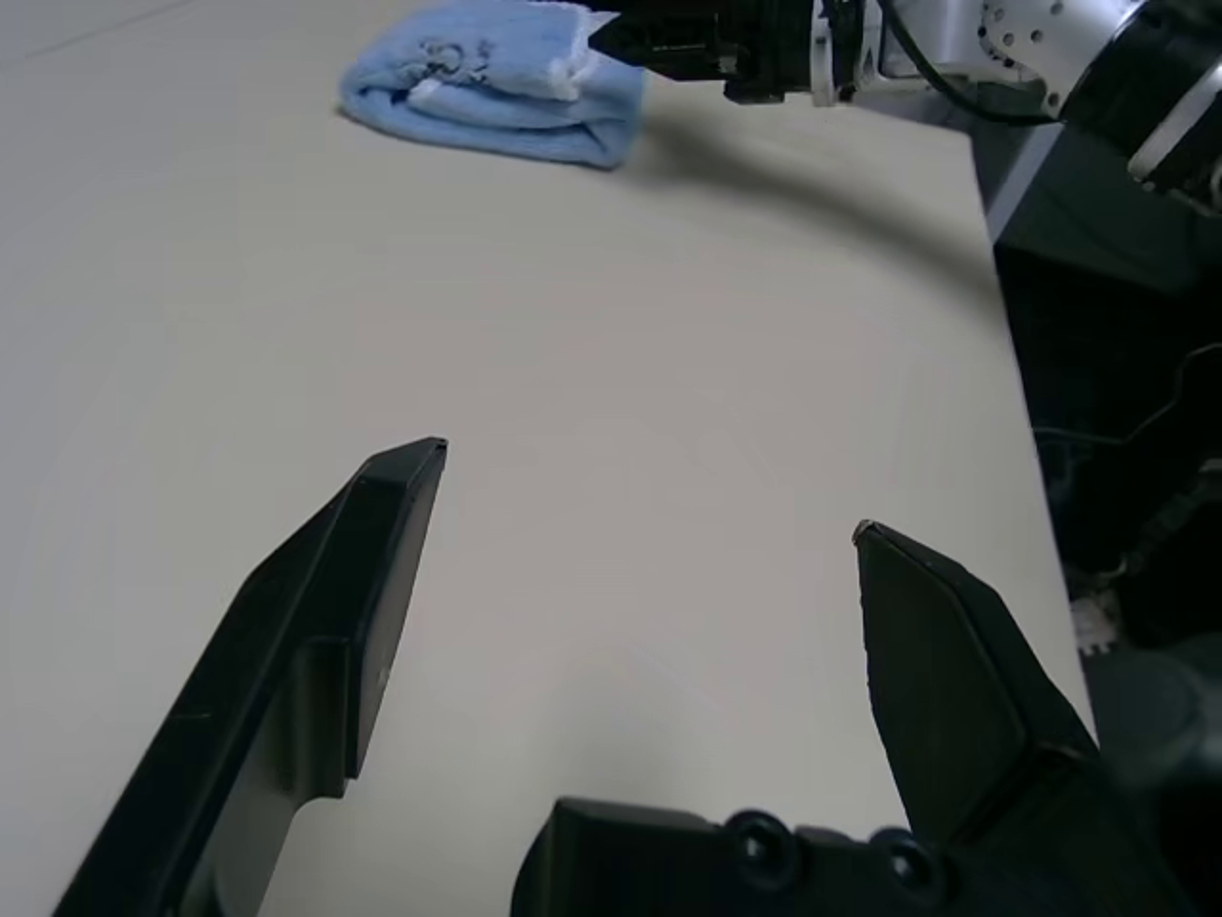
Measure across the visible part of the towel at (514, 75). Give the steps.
Real size ≈ 17.4 cm
Edges: (365, 53), (643, 95)
Apparent size = √((643 − 365)² + (95 − 53)²) = 281 px
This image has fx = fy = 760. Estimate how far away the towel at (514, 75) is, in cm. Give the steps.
Depth = focal length × real size / apparent size = 760 × 17.4 / 281 = 47.1 cm
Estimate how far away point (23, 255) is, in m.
0.33
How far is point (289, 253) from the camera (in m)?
0.36
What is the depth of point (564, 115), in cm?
44.8
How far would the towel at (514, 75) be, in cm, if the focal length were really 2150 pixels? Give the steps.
Depth = focal length × real size / apparent size = 2150 × 17.4 / 281 = 133.1 cm
